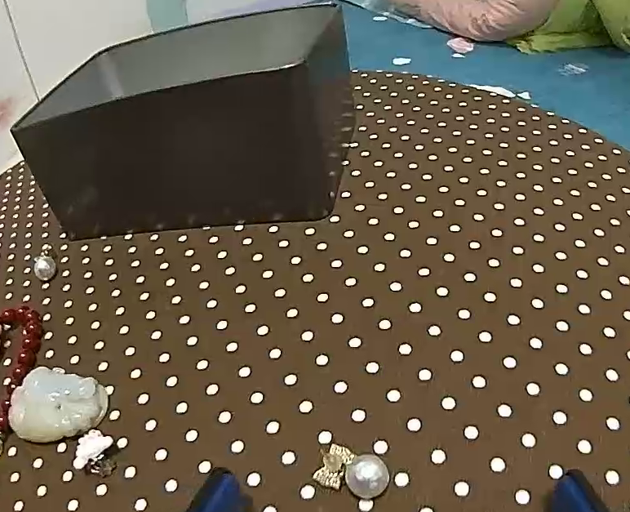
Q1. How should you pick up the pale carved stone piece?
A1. Gently, with a light but secure grip.

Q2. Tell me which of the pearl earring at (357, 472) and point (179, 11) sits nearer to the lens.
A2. the pearl earring at (357, 472)

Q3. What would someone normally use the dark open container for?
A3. It is normally used for storing or holding small items.

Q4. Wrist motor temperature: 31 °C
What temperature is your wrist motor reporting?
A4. My wrist motor is reporting 31 °C.

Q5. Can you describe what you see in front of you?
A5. I see a surface covered in brown fabric with white polka dots, with a dark open box standing toward the back left. Several pieces of jewelry are scattered around, including pearl pieces, a string of red beads and a pale carved pendant. Behind it there is a blue surface with some pale scraps on it and something pink and green.

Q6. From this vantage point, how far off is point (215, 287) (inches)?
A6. about 7.6 inches

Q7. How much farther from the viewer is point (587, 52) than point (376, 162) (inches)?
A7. about 30.8 inches

